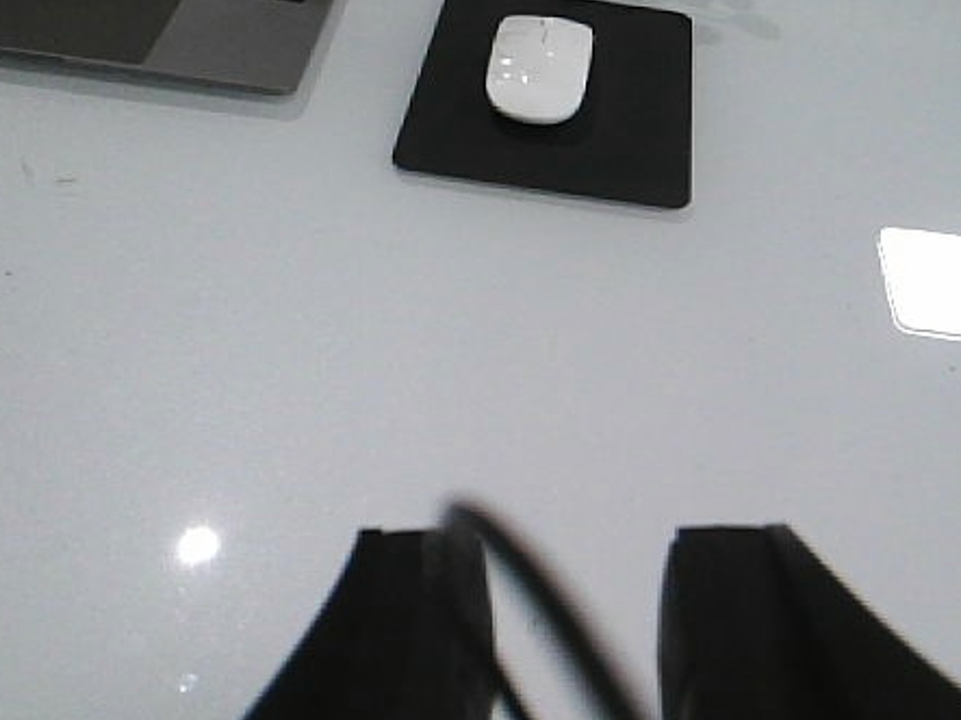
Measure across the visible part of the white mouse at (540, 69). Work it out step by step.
Real size ≈ 5.7 cm
Edge pixels: (488, 62), (587, 77)
Size in pixels = √((587 − 488)² + (77 − 62)²) = 100 px
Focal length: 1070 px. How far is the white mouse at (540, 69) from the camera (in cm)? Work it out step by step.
Depth = focal length × real size ÷ size in pixels = 1070 × 5.7 ÷ 100 = 61.0 cm
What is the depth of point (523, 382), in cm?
47.8
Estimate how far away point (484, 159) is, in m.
0.584
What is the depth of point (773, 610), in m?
0.096
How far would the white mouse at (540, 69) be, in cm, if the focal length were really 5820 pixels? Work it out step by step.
Depth = focal length × real size ÷ size in pixels = 5820 × 5.7 ÷ 100 = 331.7 cm
